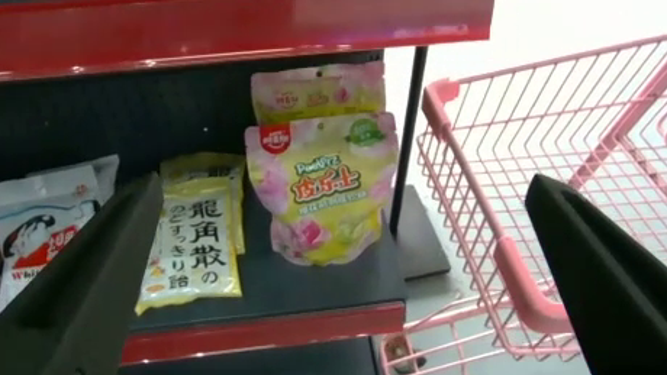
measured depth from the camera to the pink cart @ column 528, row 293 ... 37.2 centimeters
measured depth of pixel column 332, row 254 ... 63.9 centimeters
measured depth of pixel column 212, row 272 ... 60.3 centimeters
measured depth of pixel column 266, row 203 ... 57.7 centimeters
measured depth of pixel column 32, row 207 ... 61.7 centimeters
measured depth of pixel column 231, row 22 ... 31.1 centimeters
